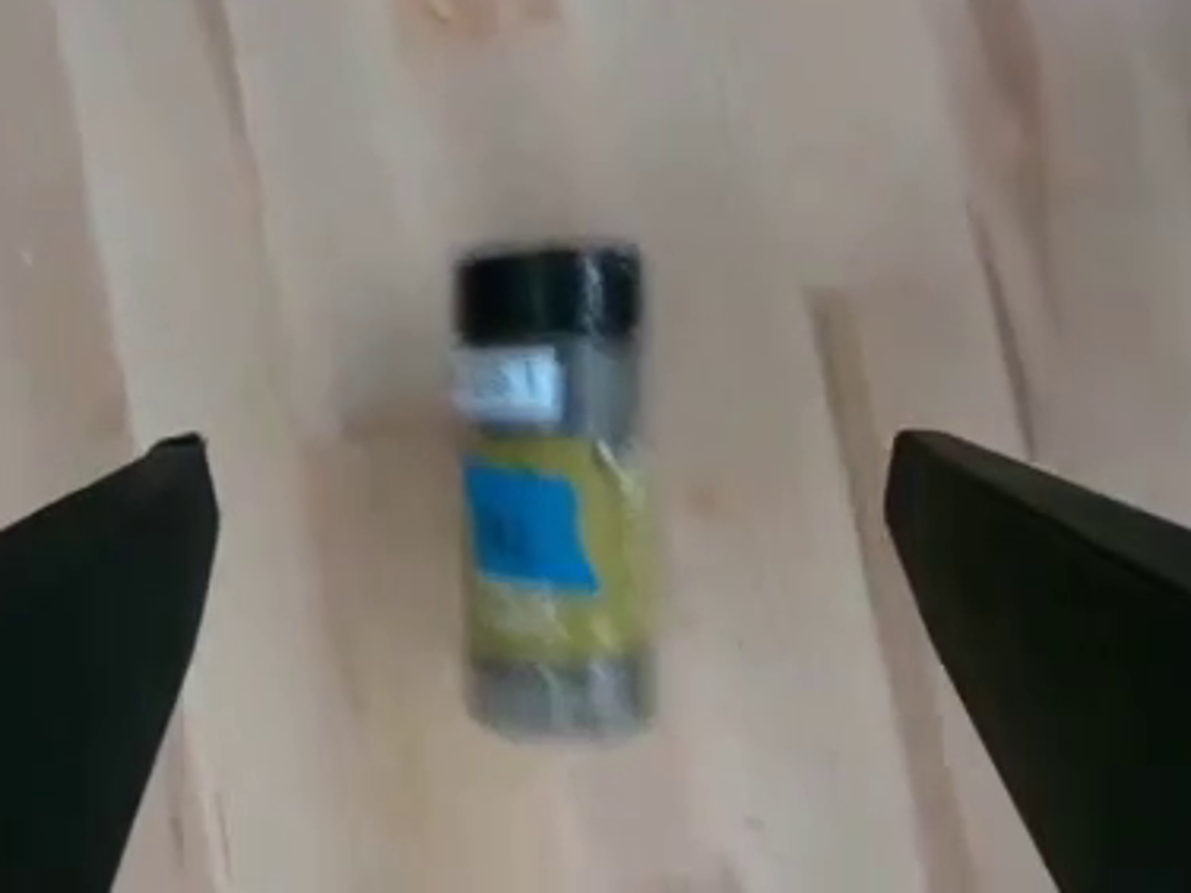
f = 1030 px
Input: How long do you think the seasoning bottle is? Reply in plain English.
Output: My estimate is 0.103 m.
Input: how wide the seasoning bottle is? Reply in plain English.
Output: 0.037 m, roughly.
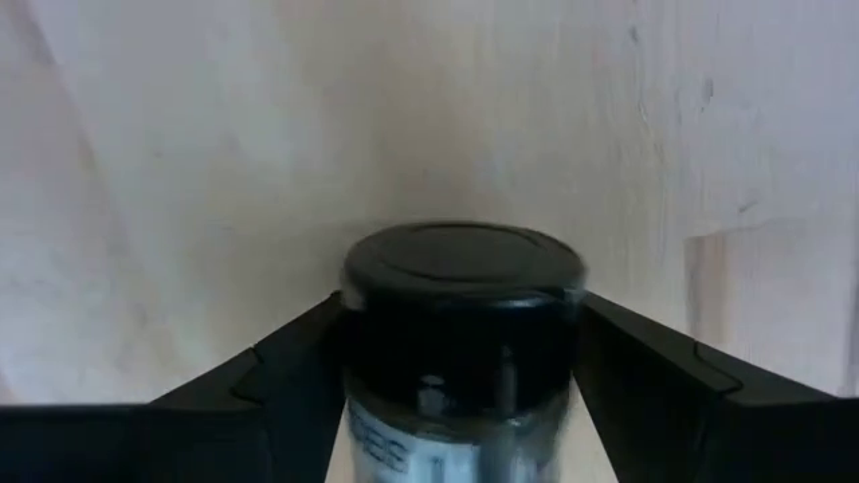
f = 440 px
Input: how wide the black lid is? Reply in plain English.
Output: 0.041 m, roughly.
